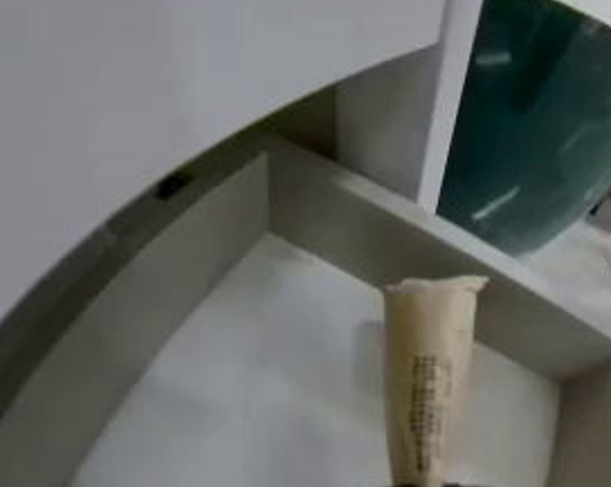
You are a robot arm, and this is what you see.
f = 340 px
How far is the brown paper packet at 432,373 from me, looking through this camera? No need to be exact.

About 9 centimetres from the camera.

From the camera, how far is point 555,458? No need to be exact.

That's 12 centimetres.

Does the open drawer at 210,429 appear closer to the camera than point 344,129 in this picture? (Y/N)

Y.

